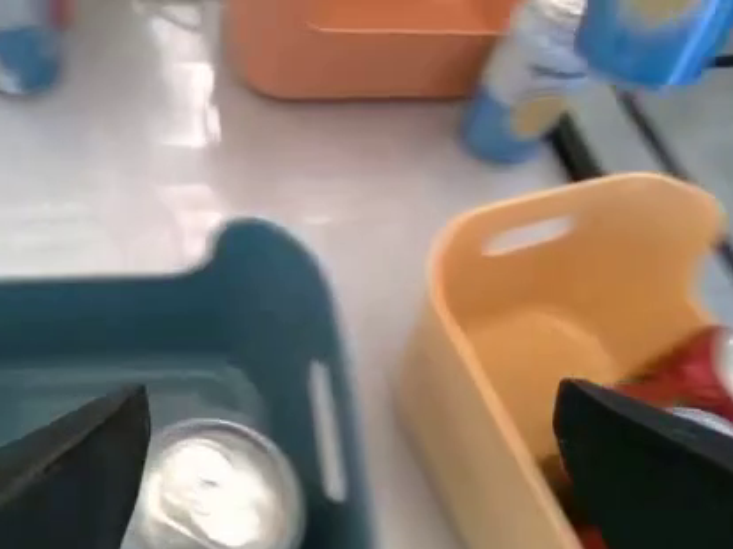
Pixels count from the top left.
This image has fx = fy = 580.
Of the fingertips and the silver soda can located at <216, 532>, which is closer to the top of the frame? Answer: the fingertips
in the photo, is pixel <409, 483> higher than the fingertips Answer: no
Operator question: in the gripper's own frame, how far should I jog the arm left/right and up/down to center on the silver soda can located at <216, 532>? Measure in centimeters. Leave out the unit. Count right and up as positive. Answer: -3.8, -7.2
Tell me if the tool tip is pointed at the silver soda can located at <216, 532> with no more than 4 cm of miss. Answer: no
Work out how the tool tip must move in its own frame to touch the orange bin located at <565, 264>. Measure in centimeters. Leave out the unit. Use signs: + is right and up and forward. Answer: +15.0, -3.6, +24.2
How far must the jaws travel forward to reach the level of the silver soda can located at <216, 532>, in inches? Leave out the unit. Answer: 2.0
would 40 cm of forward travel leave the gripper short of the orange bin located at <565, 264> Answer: no
